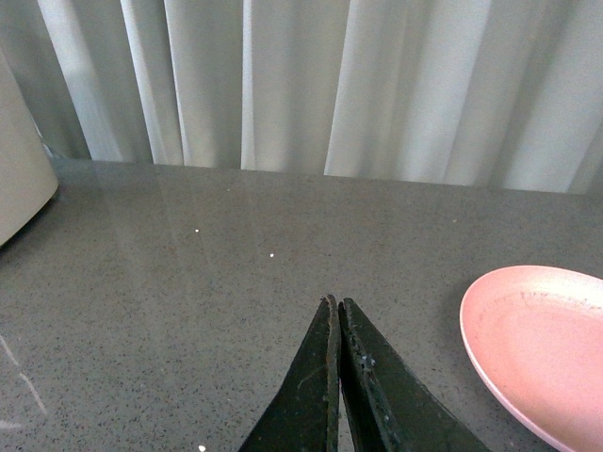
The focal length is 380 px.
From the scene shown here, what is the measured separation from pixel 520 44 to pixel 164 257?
0.576 meters

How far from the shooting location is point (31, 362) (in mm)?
352

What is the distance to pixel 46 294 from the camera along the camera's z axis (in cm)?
43.0

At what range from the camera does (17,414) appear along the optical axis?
1.014 ft

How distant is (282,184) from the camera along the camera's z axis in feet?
2.185

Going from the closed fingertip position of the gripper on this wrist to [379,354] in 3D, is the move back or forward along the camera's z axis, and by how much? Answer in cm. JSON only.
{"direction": "back", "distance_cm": 2.6}

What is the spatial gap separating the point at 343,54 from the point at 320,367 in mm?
553

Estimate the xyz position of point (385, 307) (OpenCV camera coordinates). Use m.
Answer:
(0.093, 0.083, 0.411)

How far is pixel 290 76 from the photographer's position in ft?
1.960

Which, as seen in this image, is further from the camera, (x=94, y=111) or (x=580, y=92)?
(x=94, y=111)

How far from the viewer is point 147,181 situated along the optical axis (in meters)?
0.675

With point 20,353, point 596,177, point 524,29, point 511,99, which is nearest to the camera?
point 20,353

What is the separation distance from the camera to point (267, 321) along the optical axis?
0.395 metres

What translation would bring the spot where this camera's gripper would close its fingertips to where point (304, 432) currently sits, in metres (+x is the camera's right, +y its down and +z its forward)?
(-0.008, 0.010, -0.044)

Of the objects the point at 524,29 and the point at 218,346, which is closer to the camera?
the point at 218,346

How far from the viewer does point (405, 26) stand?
21.39 inches

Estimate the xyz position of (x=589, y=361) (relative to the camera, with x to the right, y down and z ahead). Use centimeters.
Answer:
(27.1, 12.2, 35.0)

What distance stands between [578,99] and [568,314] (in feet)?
1.140

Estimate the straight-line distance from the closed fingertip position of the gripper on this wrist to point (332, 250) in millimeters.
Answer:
399

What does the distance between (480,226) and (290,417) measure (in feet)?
1.821

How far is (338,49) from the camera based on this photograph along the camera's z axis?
573mm

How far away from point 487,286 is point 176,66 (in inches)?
21.29

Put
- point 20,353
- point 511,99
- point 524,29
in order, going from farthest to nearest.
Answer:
point 511,99
point 524,29
point 20,353

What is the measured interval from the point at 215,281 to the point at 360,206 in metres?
0.265

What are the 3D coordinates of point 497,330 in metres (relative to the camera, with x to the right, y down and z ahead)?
(0.201, 0.100, 0.380)

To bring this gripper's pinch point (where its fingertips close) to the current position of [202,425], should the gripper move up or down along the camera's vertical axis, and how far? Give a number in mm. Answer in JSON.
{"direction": "down", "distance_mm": 134}
